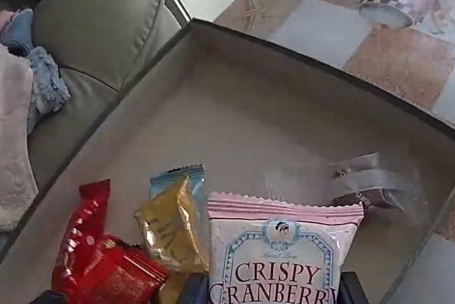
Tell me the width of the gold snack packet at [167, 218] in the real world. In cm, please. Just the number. 2.8
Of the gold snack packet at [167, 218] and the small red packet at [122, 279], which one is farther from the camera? gold snack packet
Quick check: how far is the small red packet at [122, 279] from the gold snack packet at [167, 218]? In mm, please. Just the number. 39
